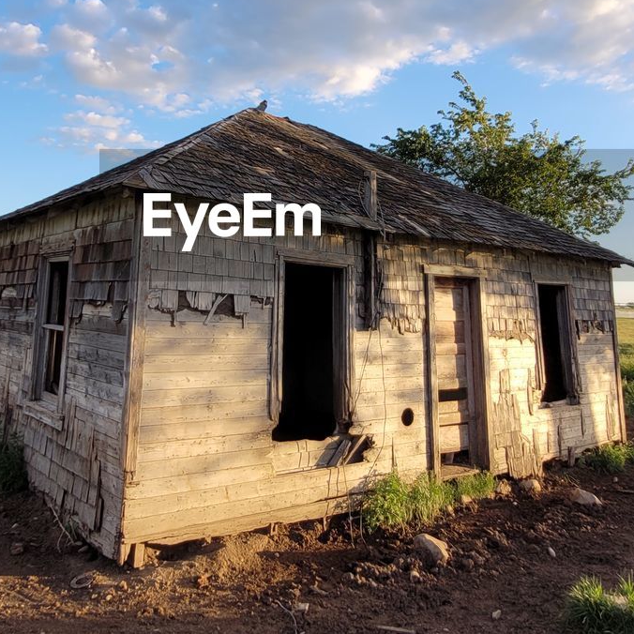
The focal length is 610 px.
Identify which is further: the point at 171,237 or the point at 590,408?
the point at 590,408

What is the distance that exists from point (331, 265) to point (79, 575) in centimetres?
406

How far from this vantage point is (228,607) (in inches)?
224

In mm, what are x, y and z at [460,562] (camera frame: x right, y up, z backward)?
(1440, -2441, -6888)

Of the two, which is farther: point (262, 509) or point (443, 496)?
point (443, 496)

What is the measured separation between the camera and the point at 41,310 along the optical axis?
775 centimetres

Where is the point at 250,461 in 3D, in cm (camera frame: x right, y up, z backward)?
(-72, -147, -673)

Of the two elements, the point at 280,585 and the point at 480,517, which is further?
the point at 480,517

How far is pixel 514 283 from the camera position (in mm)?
9886

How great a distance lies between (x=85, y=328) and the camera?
6620mm

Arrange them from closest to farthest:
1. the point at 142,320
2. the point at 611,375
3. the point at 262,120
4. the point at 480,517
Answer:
the point at 142,320 < the point at 480,517 < the point at 262,120 < the point at 611,375

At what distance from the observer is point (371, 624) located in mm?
5590

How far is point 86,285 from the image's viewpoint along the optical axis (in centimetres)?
665

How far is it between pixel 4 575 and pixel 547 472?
790 centimetres

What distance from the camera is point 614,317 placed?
12491mm

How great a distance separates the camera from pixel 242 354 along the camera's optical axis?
6.57 meters

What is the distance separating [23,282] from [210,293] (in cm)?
369

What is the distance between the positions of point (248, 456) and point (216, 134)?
13.9 ft

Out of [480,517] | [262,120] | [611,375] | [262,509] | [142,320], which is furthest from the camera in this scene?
[611,375]

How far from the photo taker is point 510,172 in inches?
799

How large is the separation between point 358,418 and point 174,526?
249 centimetres

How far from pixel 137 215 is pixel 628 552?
6.49 m

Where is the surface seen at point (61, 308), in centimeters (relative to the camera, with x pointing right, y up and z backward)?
(-332, 15, -776)
